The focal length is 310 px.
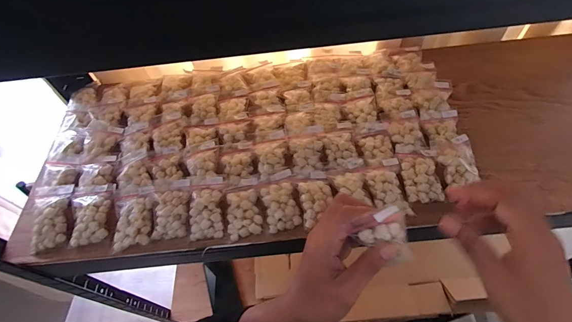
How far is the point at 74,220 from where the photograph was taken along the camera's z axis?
353 millimetres

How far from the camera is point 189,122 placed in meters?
0.43

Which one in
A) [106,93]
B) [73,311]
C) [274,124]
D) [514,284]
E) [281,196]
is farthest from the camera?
[73,311]

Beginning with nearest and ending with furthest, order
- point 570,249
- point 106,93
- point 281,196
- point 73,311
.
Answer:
point 281,196
point 106,93
point 570,249
point 73,311

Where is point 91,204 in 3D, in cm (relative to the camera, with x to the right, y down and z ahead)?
(-22.1, 5.0, 35.4)

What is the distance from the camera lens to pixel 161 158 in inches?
15.47

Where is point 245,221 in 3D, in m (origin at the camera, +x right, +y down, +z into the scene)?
(-0.044, 0.066, 0.341)

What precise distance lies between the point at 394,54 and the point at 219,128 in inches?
11.53

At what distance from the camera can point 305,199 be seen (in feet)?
1.15

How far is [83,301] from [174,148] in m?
0.86

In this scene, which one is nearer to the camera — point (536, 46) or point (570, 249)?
point (536, 46)

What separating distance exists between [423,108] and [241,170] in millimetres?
250

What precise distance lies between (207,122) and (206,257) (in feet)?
0.59

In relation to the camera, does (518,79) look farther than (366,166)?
Yes

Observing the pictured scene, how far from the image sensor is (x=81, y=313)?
94.6 centimetres

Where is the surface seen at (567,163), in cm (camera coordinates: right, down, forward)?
(33.6, 0.2, 37.0)

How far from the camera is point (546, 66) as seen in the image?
1.503 ft

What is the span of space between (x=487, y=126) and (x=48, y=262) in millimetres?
554

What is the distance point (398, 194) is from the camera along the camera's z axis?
0.35 m

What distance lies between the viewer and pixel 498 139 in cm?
39.8

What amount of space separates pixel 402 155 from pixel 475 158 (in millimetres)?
93

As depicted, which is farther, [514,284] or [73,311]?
[73,311]

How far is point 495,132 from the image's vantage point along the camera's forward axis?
405 mm
